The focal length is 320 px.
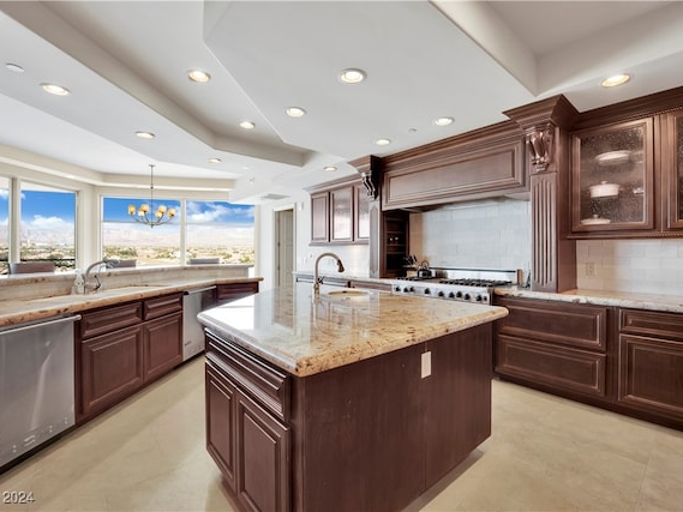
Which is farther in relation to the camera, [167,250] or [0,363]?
[167,250]

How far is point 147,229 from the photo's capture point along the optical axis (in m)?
8.02

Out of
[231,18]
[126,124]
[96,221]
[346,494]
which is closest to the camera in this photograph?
[346,494]

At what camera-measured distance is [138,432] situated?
227 centimetres

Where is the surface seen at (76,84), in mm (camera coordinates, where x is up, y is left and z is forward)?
(1249, 1928, 2415)

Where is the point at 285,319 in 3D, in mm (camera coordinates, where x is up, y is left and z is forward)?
(-305, 268, 1557)

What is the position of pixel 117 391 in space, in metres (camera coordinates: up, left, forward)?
(-1.06, 1.74, 2.57)

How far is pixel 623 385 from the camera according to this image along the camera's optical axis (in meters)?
2.31

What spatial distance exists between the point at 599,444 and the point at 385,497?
1635mm

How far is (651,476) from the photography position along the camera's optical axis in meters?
1.72

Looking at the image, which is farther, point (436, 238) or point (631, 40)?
point (436, 238)

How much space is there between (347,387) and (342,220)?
4023mm

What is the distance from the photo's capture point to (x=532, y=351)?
109 inches

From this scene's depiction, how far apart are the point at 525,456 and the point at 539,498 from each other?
0.35 metres

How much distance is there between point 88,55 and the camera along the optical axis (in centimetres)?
221

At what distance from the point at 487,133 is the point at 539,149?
55cm

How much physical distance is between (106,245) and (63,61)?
6.75 m

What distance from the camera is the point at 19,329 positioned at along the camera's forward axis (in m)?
1.90

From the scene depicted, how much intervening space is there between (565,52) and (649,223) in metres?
1.40

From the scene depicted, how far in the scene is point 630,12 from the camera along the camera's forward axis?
1.91m

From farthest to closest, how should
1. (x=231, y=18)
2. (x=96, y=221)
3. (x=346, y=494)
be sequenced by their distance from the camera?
(x=96, y=221), (x=231, y=18), (x=346, y=494)

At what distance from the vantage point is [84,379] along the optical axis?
2299mm

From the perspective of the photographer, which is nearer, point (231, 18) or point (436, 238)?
point (231, 18)
